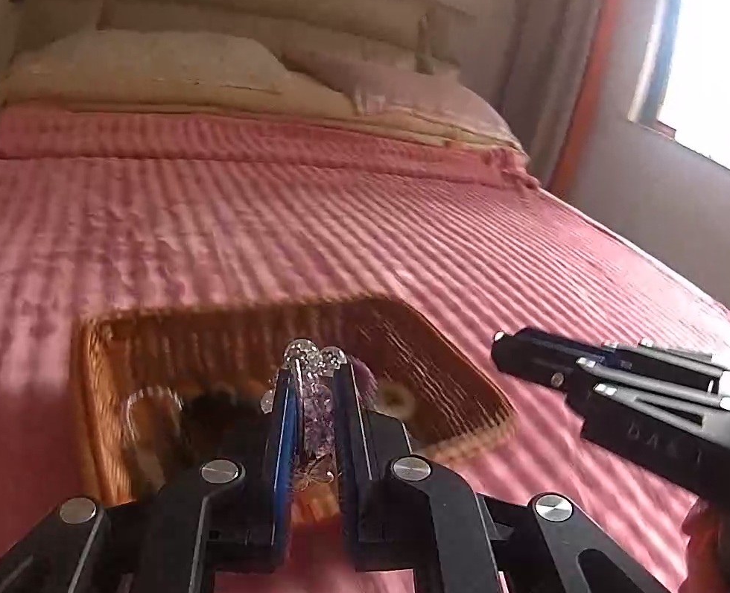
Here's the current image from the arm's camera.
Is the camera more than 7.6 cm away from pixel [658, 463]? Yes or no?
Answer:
Yes
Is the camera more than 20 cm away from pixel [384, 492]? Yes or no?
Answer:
No
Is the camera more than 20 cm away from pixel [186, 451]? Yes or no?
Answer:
Yes
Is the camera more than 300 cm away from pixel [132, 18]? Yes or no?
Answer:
No
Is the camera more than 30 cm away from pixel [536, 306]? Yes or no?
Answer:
Yes
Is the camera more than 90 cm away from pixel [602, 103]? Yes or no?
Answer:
Yes
